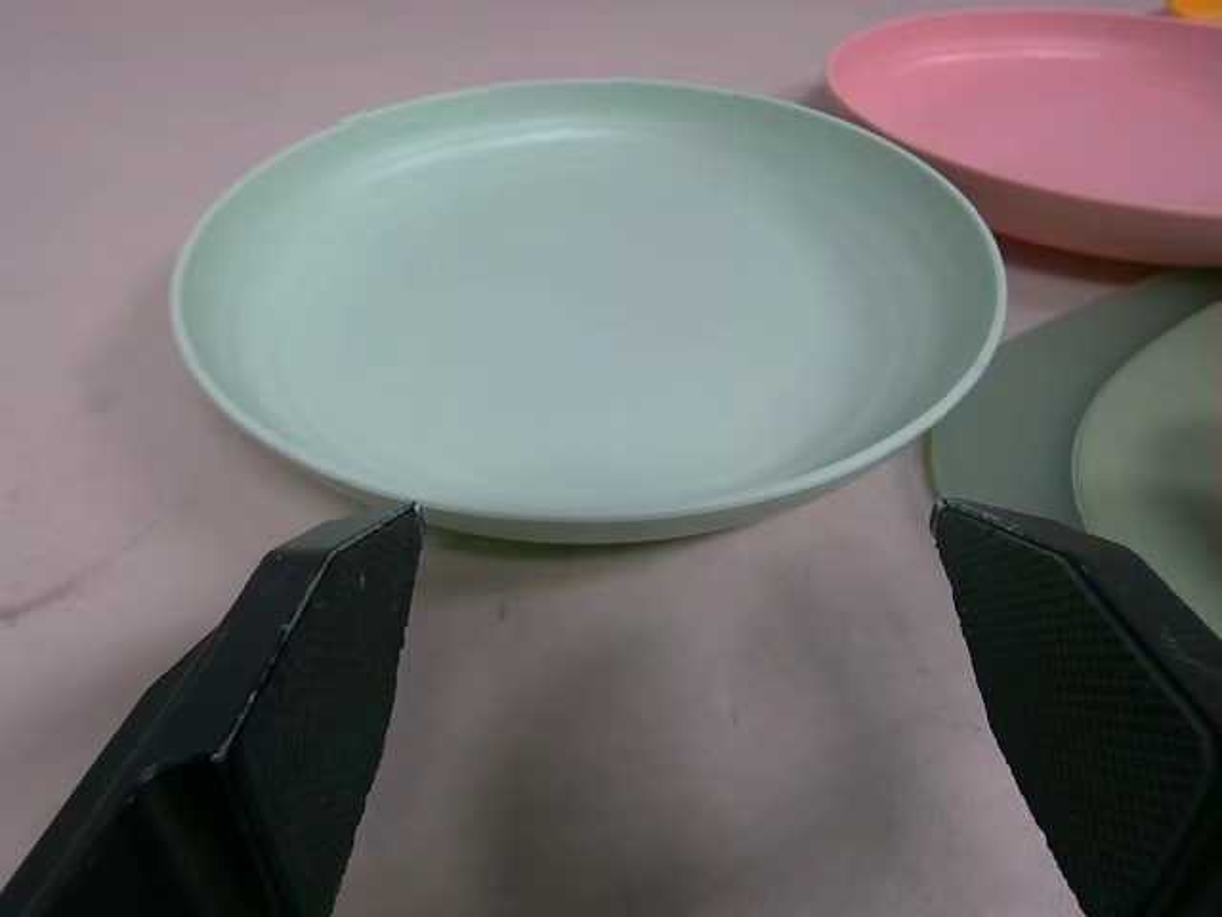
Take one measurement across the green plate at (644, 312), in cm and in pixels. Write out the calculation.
True size ≈ 17.3 cm
Edges: (170, 312), (1005, 312)
Size in the image = 1005 − 170 = 835 px
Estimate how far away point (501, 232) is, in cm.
22.3
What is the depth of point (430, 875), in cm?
10.6
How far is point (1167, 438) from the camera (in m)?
0.163
